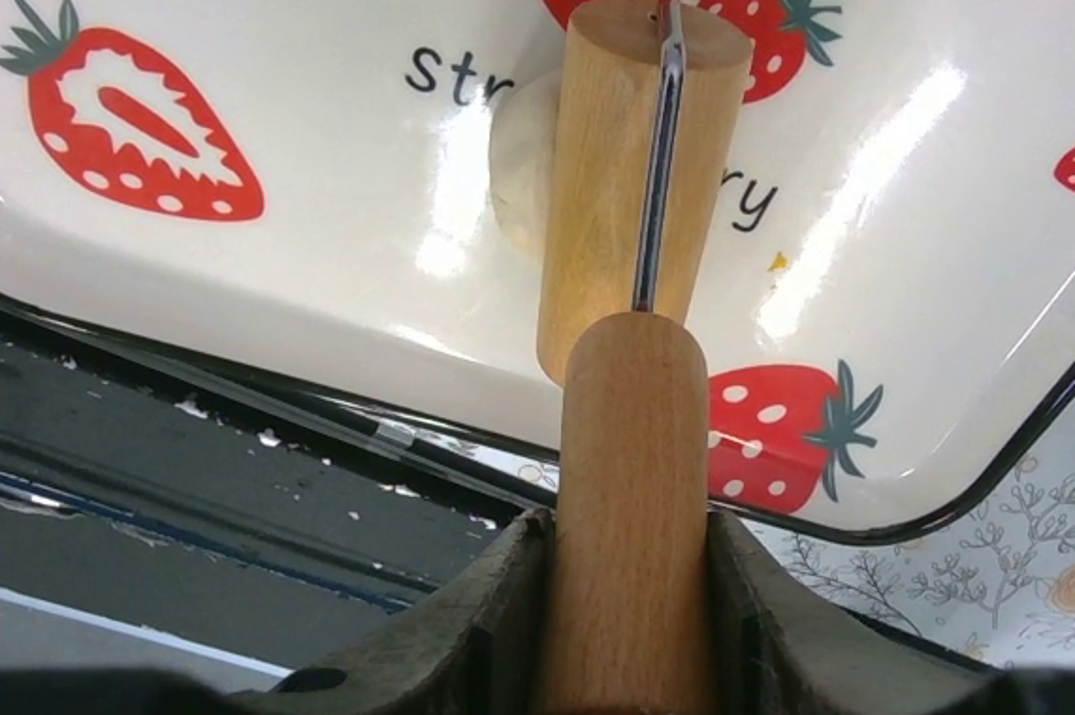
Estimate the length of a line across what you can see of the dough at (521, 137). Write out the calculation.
Physical span ~ 4.1 cm
Edges: (512, 239), (527, 81)
Apparent span = sqrt((527 - 512)**2 + (239 - 81)**2) = 159 px
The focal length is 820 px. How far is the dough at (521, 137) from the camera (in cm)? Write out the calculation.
Distance from the camera = focal length * physical span / apparent span = 820 * 4.1 / 159 = 21.1 cm
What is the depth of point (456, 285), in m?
0.251
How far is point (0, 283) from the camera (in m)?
0.225
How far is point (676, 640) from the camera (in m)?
0.118
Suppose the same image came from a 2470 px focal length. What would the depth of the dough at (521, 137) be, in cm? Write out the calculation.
Distance from the camera = focal length * physical span / apparent span = 2470 * 4.1 / 159 = 63.7 cm
